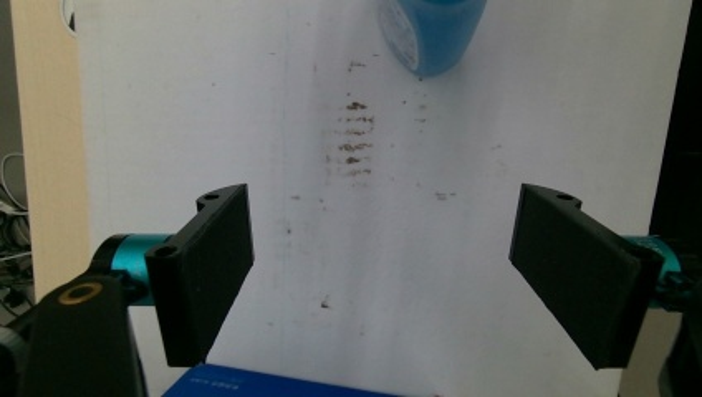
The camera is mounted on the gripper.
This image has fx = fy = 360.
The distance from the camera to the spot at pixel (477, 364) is 0.318 metres.
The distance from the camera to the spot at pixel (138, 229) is 0.350 metres.
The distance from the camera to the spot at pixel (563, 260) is 0.084 metres.
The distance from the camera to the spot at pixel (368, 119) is 0.302 metres.
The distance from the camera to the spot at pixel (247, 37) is 0.308 metres.
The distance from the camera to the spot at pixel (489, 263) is 0.304 metres.
